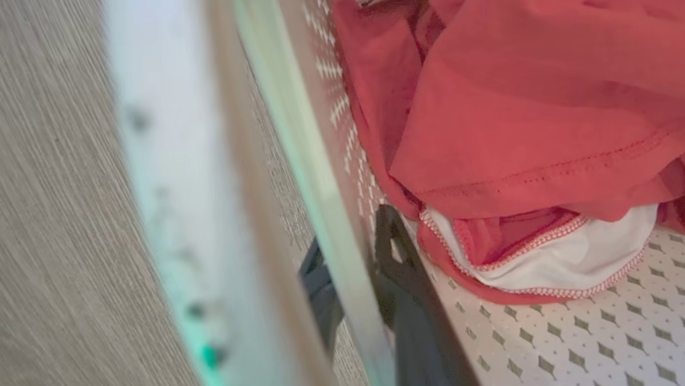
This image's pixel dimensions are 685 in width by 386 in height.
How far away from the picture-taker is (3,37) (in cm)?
19.4

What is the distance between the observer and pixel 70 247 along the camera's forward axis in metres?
0.222

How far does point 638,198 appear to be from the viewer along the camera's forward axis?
0.140 metres

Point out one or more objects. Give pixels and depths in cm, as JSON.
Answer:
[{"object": "wall", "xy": [643, 361], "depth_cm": 13.9}]

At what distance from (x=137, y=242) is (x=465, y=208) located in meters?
0.188

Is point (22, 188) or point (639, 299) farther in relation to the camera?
point (22, 188)

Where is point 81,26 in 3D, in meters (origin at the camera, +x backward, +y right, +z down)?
(-0.194, -0.139, -0.088)

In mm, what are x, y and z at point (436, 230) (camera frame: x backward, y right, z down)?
(-156, 41, 16)

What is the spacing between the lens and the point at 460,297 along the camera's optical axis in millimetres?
167

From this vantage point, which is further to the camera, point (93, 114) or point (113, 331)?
point (113, 331)

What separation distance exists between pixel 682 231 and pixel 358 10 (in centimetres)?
19.2

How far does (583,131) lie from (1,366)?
1.169 ft

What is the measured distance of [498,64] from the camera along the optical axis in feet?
0.359

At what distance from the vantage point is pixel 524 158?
13.1 centimetres

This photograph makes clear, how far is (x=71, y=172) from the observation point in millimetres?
210

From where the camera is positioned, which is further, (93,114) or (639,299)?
(93,114)

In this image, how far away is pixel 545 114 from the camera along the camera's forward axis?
0.121 meters

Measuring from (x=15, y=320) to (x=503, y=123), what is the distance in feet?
0.986
